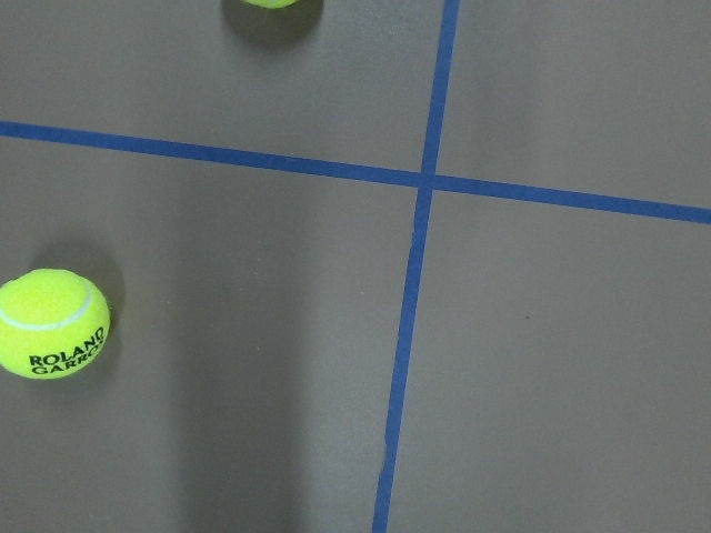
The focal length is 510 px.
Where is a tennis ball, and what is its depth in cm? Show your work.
Pixel: (56, 321)
Endpoints: (54, 270), (54, 378)
Span in the image = 378 - 270 = 108 px
Real span ≈ 6.5 cm
Depth = focal length * real span / span in the image = 510 * 6.5 / 108 = 30.7 cm
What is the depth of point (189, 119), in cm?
34.9
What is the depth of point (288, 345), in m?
0.359
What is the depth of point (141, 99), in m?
0.348
